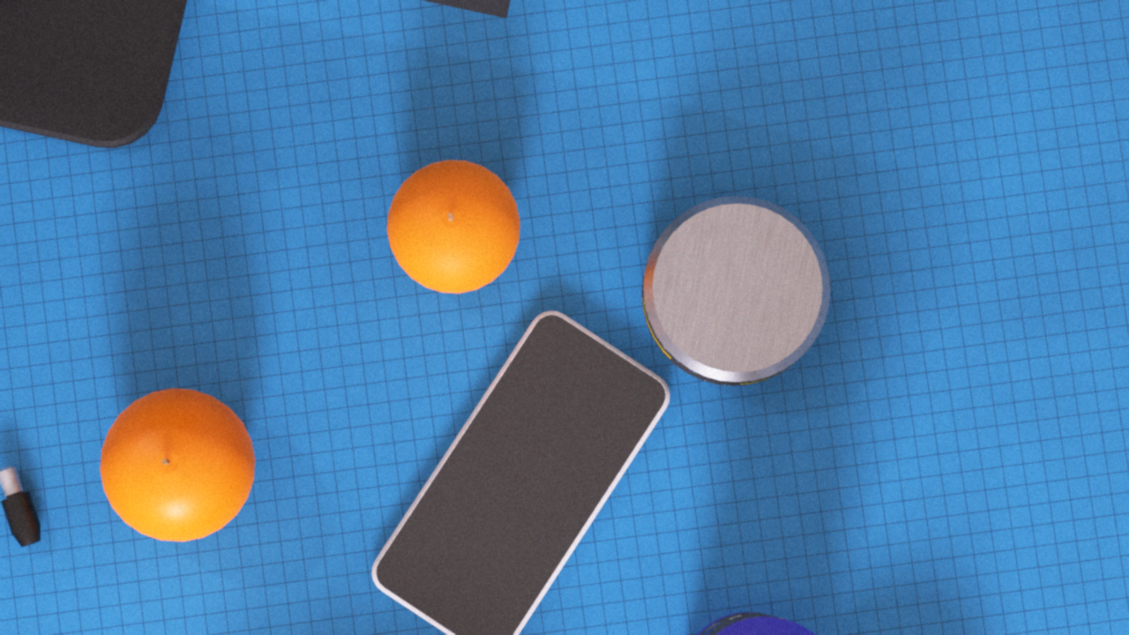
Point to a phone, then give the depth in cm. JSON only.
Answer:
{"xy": [521, 481], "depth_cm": 119.6}

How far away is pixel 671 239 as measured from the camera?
1.180m

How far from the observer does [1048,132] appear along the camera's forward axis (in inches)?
48.04

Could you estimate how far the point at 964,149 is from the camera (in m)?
1.219

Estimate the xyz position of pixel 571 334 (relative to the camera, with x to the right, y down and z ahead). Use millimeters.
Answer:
(3, 8, 1203)

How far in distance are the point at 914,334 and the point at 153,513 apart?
35.9 centimetres

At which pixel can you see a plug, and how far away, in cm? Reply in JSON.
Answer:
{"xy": [18, 509], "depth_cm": 119.0}

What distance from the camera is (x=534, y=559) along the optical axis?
1.193m

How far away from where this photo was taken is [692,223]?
3.874ft

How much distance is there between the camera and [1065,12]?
1225mm

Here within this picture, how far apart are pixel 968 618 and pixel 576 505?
188 millimetres

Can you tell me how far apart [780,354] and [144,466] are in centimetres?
28.8

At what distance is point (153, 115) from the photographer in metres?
1.211

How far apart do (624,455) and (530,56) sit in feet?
0.634

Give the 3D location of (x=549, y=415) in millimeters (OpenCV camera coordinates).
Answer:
(-7, 45, 1199)

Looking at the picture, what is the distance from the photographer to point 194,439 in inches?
45.08
